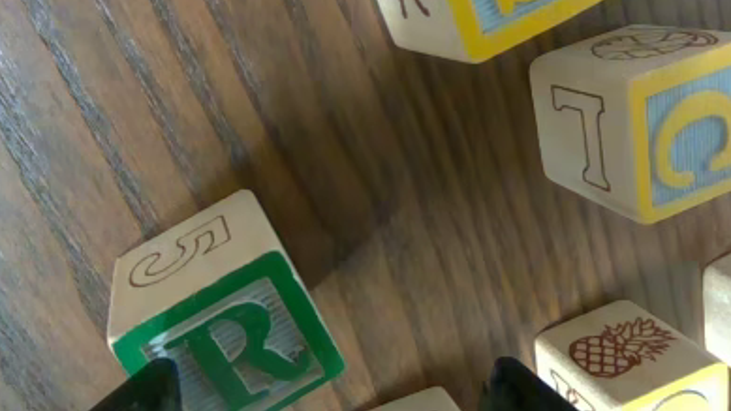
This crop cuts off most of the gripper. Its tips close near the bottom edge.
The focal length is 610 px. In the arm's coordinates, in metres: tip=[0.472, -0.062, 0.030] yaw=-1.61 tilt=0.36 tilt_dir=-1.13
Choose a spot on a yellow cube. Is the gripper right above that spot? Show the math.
Yellow cube: pixel (649, 102)
Going straight down, the gripper lands at: (307, 370)
Error right in the picture ≈ 0.062 m
Error up in the picture ≈ 0.043 m
Picture right, in the arm's axes = (cos(yaw), sin(yaw)) = (cos(-1.61), sin(-1.61)) = (-0.039, -0.999)
Picture up, in the arm's axes = (-sin(yaw), cos(yaw)) = (0.999, -0.039)
Move = error right · picture right + error up · picture up = 0.062 · (-0.039, -0.999) + 0.043 · (0.999, -0.039) = (0.041, -0.064) m
New position = tip + move = (0.472, -0.062) + (0.041, -0.064) = (0.513, -0.126) m
Length of the move = √(0.041² + (-0.064)²) = 0.076 m
Lined up (within 0.02 m)? 0.076 ≥ 0.02, so no
